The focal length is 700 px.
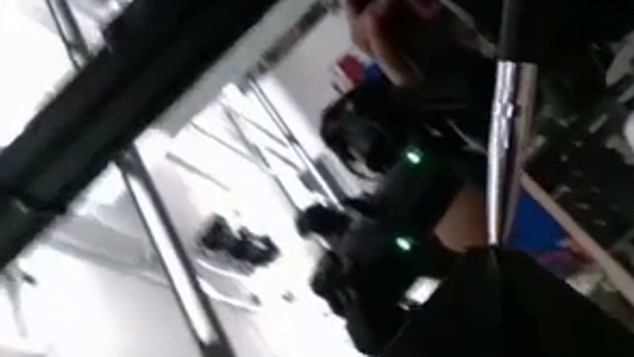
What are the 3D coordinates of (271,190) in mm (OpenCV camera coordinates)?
(-331, 91, 5646)

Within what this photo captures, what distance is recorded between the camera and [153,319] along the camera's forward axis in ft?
13.480

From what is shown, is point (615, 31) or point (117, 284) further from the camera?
point (117, 284)

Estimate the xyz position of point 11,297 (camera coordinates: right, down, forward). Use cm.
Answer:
(-141.0, 55.9, 356.9)

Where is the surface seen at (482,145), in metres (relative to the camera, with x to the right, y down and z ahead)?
(0.121, -0.024, 0.496)

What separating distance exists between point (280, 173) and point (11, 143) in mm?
5451

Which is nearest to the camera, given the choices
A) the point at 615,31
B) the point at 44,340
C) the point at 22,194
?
the point at 22,194

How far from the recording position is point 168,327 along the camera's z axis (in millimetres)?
4171

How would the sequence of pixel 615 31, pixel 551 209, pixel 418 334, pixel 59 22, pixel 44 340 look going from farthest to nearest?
pixel 59 22 → pixel 44 340 → pixel 551 209 → pixel 615 31 → pixel 418 334

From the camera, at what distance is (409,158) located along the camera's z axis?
49.8 centimetres

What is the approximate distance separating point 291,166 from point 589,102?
5441 mm

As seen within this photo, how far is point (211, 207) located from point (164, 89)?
494.6cm

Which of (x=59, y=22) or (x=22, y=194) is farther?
(x=59, y=22)

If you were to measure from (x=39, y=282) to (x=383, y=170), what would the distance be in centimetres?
352.9

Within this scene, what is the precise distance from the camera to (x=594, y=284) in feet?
9.590

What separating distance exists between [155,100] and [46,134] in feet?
0.163

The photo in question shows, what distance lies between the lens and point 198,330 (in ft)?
9.406

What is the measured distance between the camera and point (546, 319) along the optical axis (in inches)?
3.02

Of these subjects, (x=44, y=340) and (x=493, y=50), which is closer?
(x=493, y=50)

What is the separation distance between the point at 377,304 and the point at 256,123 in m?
5.487

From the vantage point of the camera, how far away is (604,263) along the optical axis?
2.777 meters

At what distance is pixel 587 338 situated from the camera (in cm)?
7.1

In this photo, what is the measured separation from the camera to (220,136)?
5669 mm
